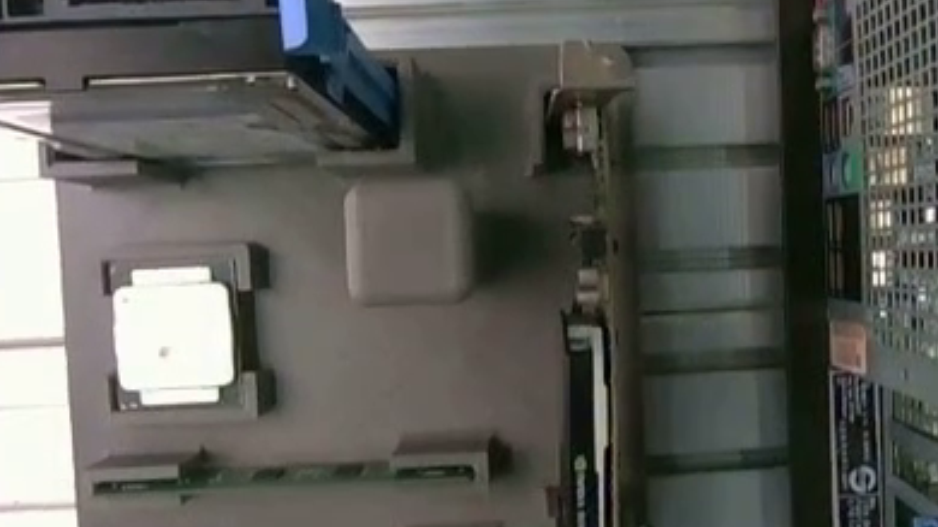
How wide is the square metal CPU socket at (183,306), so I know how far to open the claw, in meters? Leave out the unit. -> 0.049
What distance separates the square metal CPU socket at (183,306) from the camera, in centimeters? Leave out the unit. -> 34.2
